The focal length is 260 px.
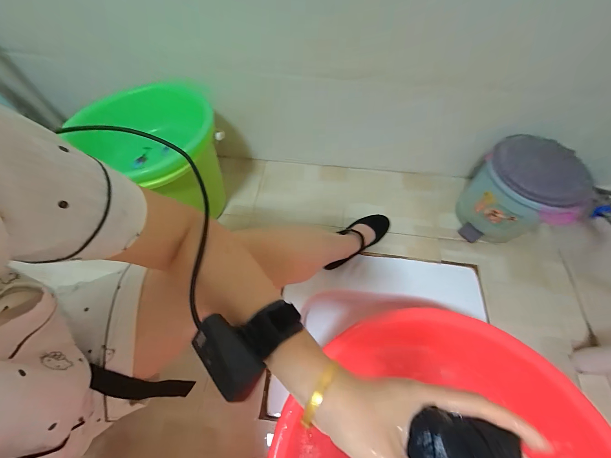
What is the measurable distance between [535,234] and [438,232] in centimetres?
27.5

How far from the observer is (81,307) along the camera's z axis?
331 millimetres

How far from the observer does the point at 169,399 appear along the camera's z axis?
1.950 ft

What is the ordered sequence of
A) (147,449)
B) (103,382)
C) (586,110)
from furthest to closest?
(586,110)
(147,449)
(103,382)

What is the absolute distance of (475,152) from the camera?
0.854m

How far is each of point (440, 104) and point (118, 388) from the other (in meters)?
0.897

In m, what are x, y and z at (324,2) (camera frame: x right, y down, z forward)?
(0.021, -0.236, 0.277)

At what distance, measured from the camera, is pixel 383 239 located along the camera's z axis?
2.698 feet

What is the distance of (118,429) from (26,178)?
0.656 m

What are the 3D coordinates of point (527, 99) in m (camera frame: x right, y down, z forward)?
(0.569, -0.331, 0.675)

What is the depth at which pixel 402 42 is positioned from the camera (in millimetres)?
491

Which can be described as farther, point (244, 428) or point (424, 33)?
point (244, 428)

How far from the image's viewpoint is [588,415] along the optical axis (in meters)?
0.457

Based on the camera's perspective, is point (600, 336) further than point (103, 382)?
Yes

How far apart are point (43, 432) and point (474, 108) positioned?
953 mm

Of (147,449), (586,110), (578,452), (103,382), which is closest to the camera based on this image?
(103,382)

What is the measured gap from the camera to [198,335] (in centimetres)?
22.8

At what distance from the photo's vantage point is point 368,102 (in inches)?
28.75

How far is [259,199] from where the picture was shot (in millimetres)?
900

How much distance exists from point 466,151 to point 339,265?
559 millimetres

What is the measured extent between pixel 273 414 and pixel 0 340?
22.40 inches

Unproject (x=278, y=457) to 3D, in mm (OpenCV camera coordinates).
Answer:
(-50, 430, 494)

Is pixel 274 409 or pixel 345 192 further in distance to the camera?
pixel 345 192
